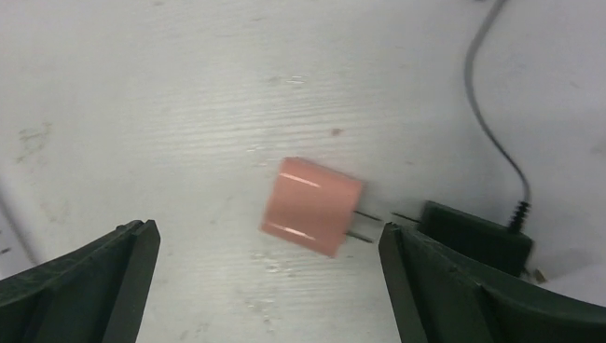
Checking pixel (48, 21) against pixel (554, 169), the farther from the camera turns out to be pixel (48, 21).
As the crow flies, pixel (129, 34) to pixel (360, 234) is 7 inches.
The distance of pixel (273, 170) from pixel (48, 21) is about 7 inches.
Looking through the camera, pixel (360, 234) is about 9 inches away.
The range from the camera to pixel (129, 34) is 10 inches.
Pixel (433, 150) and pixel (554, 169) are 2 inches apart.
